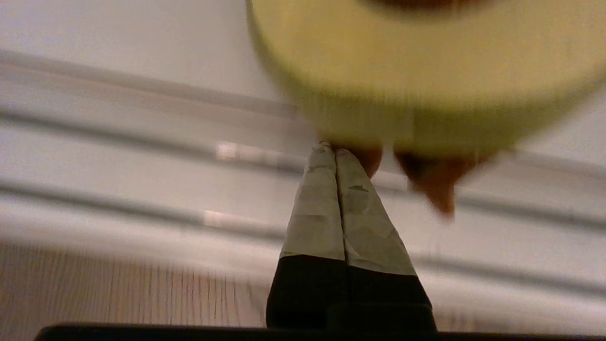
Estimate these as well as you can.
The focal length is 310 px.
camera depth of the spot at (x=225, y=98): 0.159 m
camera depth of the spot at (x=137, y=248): 0.174 m
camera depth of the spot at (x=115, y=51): 0.152 m
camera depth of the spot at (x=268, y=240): 0.176 m
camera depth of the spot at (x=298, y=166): 0.170 m
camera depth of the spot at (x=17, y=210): 0.168 m
